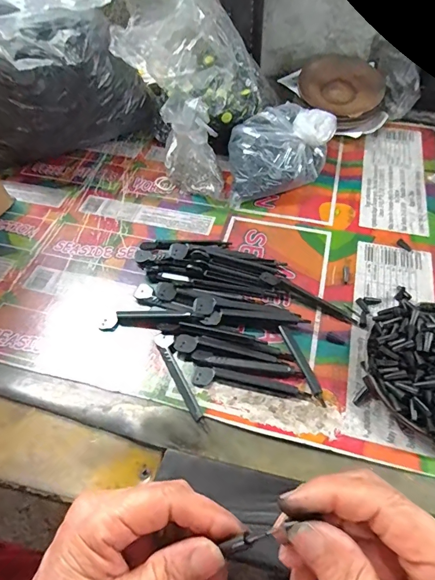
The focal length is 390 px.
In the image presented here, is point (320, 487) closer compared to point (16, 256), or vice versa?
point (320, 487)

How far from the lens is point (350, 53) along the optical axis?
0.579 meters

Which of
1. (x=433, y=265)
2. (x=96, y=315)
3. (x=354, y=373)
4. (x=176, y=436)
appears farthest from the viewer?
(x=433, y=265)

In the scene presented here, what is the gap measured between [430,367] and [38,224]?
1.332 feet

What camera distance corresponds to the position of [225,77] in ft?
1.521

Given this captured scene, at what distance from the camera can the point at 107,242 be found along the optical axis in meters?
0.410

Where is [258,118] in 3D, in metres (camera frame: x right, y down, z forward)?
(0.049, -0.207, 0.466)

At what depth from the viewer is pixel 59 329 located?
341mm

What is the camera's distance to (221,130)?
48.0 cm

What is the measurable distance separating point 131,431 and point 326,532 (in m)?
0.163

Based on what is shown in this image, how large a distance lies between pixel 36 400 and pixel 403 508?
0.261m

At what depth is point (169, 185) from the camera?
46.6 centimetres

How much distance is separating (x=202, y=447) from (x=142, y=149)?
0.398 meters

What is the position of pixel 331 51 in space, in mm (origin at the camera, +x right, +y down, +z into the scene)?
(172, -358, 582)

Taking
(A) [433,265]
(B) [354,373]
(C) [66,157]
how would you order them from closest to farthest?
1. (B) [354,373]
2. (A) [433,265]
3. (C) [66,157]

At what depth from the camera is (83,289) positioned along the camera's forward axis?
36.7cm

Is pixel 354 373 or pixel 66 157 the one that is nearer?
pixel 354 373

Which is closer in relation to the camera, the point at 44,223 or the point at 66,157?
the point at 44,223

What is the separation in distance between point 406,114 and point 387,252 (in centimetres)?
28.2

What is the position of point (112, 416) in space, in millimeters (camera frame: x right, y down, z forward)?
(-78, 94, 288)

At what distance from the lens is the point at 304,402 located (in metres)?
0.296

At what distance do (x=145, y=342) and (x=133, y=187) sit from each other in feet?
0.723

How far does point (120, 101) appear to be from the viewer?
48.0 cm
